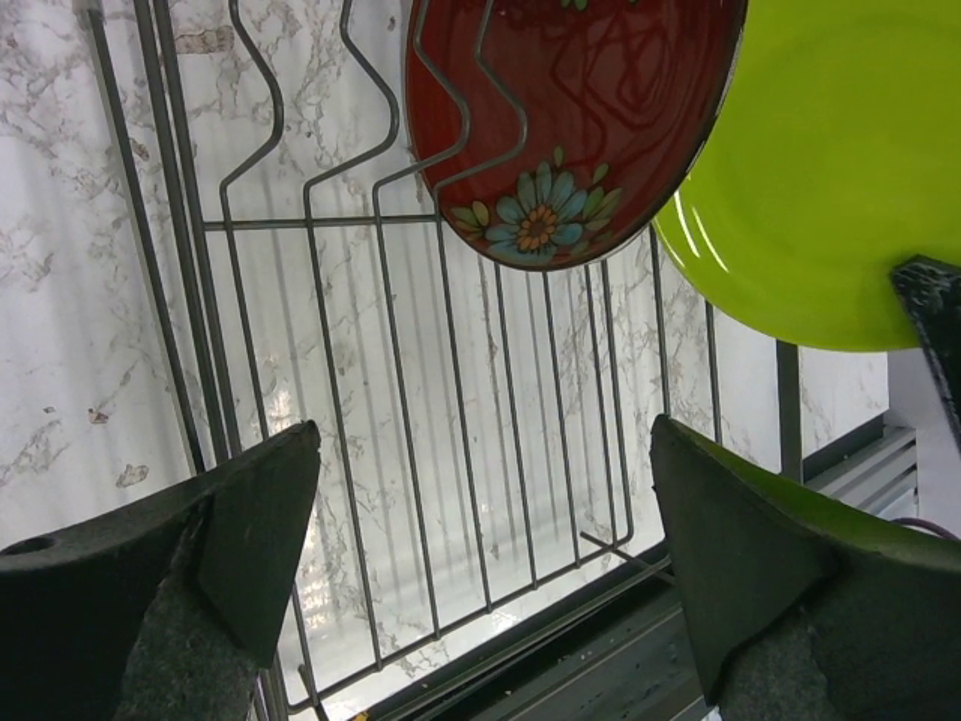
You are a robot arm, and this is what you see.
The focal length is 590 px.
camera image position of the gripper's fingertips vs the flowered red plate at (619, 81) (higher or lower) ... lower
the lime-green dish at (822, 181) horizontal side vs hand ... right
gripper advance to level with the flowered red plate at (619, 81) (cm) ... 11.9
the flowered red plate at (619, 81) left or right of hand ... right
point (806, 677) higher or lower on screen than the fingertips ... lower
